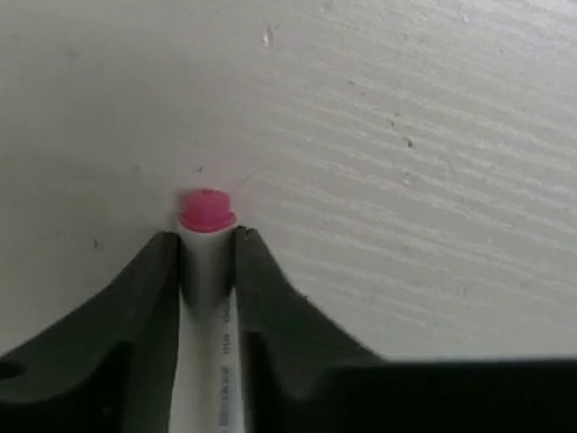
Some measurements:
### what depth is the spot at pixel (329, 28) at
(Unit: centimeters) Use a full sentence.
In camera coordinates, the spot at pixel (329, 28) has a depth of 13.9 centimeters.

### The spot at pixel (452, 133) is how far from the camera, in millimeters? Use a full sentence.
The spot at pixel (452, 133) has a depth from the camera of 147 millimeters.

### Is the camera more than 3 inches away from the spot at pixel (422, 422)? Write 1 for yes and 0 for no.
0

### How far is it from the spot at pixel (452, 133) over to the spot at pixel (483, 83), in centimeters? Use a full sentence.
The direct distance between the spot at pixel (452, 133) and the spot at pixel (483, 83) works out to 1.3 centimeters.

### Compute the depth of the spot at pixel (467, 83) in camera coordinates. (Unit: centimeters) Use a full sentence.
Measured from the camera, the spot at pixel (467, 83) is 14.4 centimeters away.

